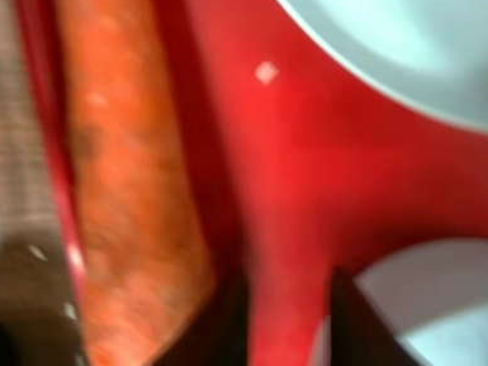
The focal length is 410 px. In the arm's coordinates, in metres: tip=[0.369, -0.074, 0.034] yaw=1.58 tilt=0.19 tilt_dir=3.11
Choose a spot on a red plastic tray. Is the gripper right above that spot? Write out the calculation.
Red plastic tray: pixel (344, 180)
Where the gripper would land: (288, 209)
Offset right in the image ≈ 0.018 m
Offset up in the image ≈ 0.011 m
Image right, in the arm's axes = (cos(yaw), sin(yaw)) = (cos(1.58), sin(1.58)) = (-0.009, 1.000)
Image up, in the arm's axes = (-sin(yaw), cos(yaw)) = (-1.000, -0.009)
Move = offset right * image right + offset up * image up = 0.018 * (-0.009, 1.000) + 0.011 * (-1.000, -0.009) = (-0.011, 0.018) m
Goal = tip + move = (0.369, -0.074) + (-0.011, 0.018) = (0.358, -0.056) m
Length of the move = sqrt((-0.011)^2 + 0.018^2) = 0.021 m
Lined up (within 0.02 m)? 0.021 >= 0.02, so no
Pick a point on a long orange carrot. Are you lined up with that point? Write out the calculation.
Long orange carrot: pixel (148, 271)
Where the gripper would land: (288, 209)
Offset right in the image ≈ -0.034 m
Offset up in the image ≈ -0.002 m
Image right, in the arm's axes = (cos(yaw), sin(yaw)) = (cos(1.58), sin(1.58)) = (-0.009, 1.000)
Image up, in the arm's axes = (-sin(yaw), cos(yaw)) = (-1.000, -0.009)
Move = offset right * image right + offset up * image up = -0.034 * (-0.009, 1.000) + (-0.002) * (-1.000, -0.009) = (0.002, -0.034) m
Goal = tip + move = (0.369, -0.074) + (0.002, -0.034) = (0.371, -0.108) m
Length of the move = sqrt(0.002^2 + (-0.034)^2) = 0.034 m
Lined up (within 0.02 m)? 0.034 >= 0.02, so no
